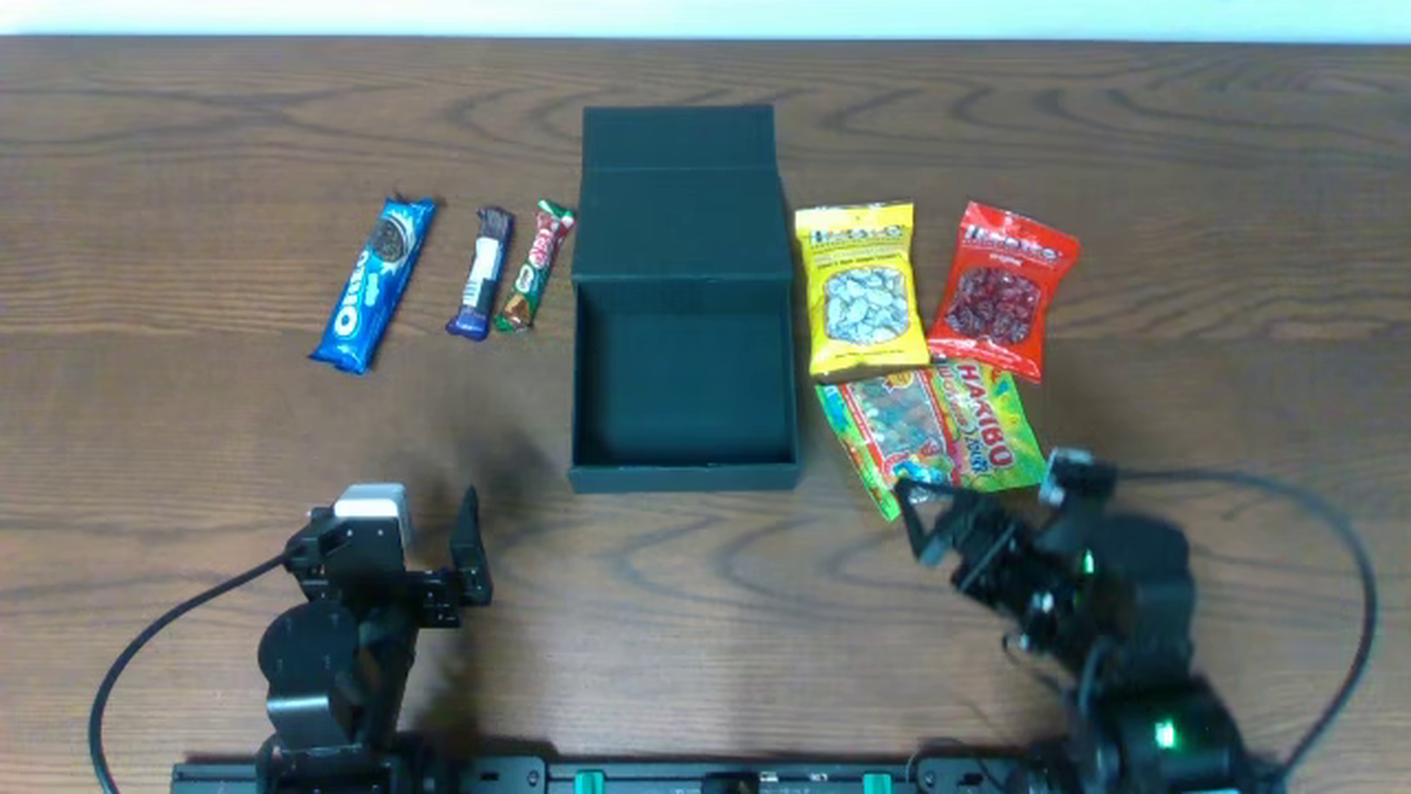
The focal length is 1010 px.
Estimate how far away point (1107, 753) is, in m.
0.576
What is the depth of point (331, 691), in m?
0.566
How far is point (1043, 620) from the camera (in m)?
0.667
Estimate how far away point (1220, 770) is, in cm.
55.7
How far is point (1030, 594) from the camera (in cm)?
67.5
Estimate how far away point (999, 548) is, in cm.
68.3
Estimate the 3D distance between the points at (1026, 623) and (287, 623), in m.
0.470
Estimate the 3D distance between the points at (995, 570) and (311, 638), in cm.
44.2
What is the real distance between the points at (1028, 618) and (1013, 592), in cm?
2.0
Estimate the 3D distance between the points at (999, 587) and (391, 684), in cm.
41.3
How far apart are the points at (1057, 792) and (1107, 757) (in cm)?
12.7
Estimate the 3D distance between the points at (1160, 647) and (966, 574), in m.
0.133
